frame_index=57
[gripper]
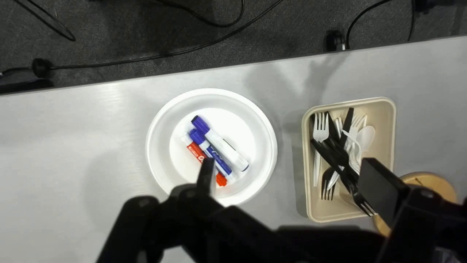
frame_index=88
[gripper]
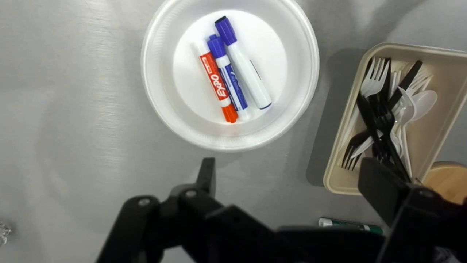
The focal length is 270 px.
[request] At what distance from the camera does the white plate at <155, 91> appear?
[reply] That's 0.351 m.
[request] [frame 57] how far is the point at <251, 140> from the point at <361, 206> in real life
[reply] Roughly 0.226 m.
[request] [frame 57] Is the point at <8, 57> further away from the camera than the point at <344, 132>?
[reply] Yes.
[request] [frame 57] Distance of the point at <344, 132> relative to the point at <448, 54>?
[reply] I'd say 0.217 m.
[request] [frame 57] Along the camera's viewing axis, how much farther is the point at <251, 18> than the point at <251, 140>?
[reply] About 0.623 m further away.
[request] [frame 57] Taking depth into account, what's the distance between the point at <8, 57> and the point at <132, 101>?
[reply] About 1.042 m apart.
